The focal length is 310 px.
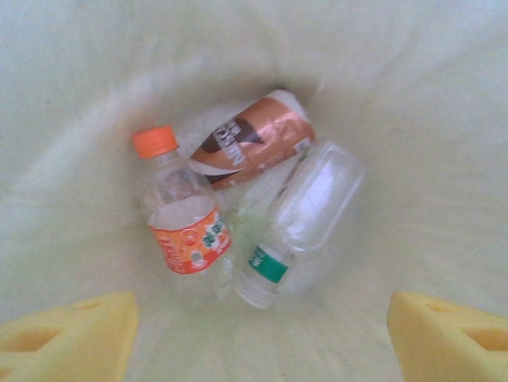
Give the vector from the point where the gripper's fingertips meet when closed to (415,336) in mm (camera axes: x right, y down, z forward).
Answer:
(38, 1, -16)

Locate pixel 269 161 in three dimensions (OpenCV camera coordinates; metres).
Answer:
(0.009, -0.026, 0.273)

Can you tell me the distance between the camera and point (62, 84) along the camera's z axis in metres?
0.119

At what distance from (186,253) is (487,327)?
7.80 inches

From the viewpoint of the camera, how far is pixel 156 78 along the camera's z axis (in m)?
0.165

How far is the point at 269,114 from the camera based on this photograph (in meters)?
0.257

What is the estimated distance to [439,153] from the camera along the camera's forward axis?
7.87 inches

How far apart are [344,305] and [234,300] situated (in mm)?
100

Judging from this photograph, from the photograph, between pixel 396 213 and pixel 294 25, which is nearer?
pixel 294 25

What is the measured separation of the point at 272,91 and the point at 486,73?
0.500 ft

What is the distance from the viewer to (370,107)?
0.717 feet

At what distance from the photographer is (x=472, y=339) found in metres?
0.063

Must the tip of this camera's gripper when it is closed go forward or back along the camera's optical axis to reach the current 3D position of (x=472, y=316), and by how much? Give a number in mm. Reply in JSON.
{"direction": "back", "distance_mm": 21}

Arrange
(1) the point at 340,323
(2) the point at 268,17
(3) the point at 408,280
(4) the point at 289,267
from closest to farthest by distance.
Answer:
(2) the point at 268,17, (3) the point at 408,280, (1) the point at 340,323, (4) the point at 289,267

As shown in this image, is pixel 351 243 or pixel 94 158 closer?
pixel 94 158

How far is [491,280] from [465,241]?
27 millimetres

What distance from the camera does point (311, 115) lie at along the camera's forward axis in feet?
0.892

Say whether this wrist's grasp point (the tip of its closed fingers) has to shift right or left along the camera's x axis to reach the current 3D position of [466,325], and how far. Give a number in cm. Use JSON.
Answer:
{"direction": "right", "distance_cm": 4.5}

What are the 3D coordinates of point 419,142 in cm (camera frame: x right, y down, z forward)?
(11.0, -3.3, 21.1)

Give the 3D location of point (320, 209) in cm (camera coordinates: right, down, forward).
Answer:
(5.5, 1.5, 27.4)

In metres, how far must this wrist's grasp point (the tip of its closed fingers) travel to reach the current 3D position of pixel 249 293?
0.198

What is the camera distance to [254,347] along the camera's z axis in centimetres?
24.6

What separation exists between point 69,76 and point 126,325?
0.096m

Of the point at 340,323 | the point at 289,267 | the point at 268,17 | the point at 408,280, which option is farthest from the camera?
the point at 289,267

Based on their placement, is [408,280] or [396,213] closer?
[408,280]

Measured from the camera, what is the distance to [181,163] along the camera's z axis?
232mm

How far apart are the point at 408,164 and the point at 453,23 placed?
0.371 ft
